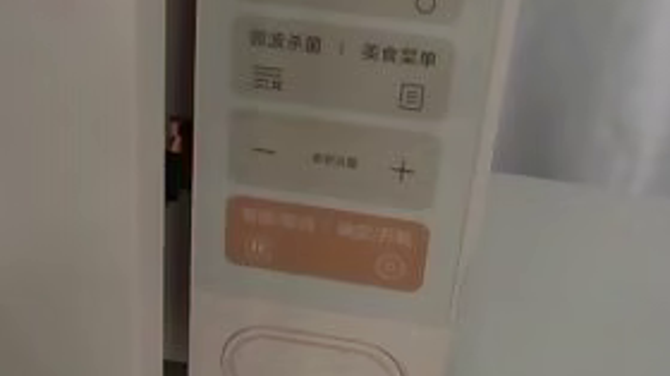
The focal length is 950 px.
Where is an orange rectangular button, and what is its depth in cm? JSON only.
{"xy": [326, 240], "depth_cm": 27.2}
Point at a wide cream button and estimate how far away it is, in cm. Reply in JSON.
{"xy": [317, 370], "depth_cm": 29.3}
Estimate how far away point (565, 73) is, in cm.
59.6
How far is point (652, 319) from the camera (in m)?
0.41
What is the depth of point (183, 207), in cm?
28.6
